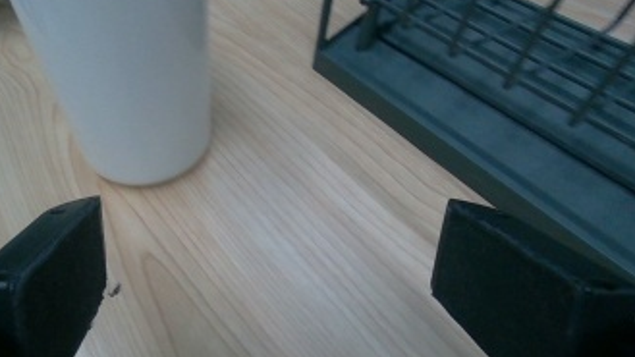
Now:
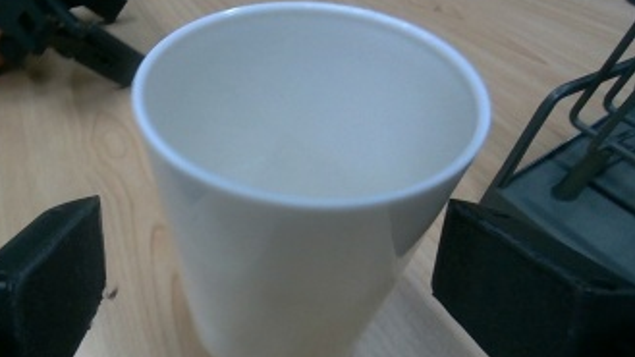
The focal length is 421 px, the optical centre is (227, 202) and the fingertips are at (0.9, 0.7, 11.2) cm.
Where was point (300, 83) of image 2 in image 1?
out of view
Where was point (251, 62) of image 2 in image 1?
out of view
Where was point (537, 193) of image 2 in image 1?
[347, 51]
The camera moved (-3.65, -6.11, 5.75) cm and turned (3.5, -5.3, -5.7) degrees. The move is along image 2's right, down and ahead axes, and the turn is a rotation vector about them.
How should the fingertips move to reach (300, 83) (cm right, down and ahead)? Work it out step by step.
Same point in image 1: out of view, so can't triangulate
Estimated depth ~ 12.9 cm
Right of the camera = (x - centre x) * depth / focal length = (300 - 227) * 12.9 / 421 = 2.2 cm
Down from the camera = (y - centre y) * depth / focal length = (83 - 202) * 12.9 / 421 = -3.6 cm
Offset = (right, down, depth) - fingertips = (2.2, -3.6, 12.9) - (0.9, 0.7, 11.2) = (1.3, -4.3, 1.7) cm
Between the fingers? no
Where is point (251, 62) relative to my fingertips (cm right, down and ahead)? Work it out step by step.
Same point in image 1: out of view, so can't triangulate
Estimated depth ~ 12.4 cm
Right of the camera = (x - centre x) * depth / focal length = (251 - 227) * 12.4 / 421 = 0.7 cm
Down from the camera = (y - centre y) * depth / focal length = (62 - 202) * 12.4 / 421 = -4.1 cm
Offset = (right, down, depth) - fingertips = (0.7, -4.1, 12.4) - (0.9, 0.7, 11.2) = (-0.2, -4.8, 1.2) cm
Between the fingers? no
